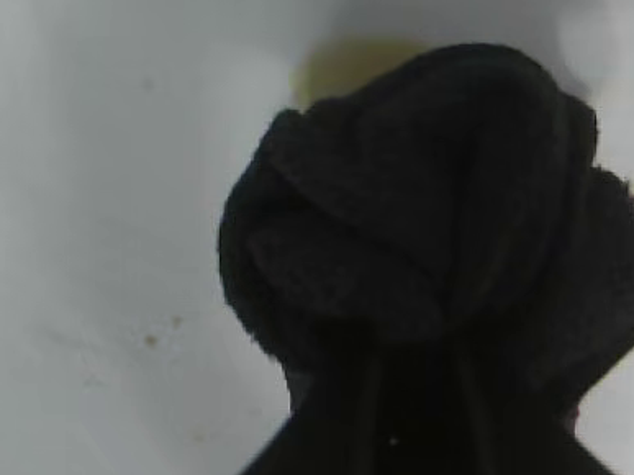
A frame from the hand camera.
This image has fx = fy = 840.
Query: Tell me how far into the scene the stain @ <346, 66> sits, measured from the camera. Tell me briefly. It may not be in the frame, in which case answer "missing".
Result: 191 mm from the camera.
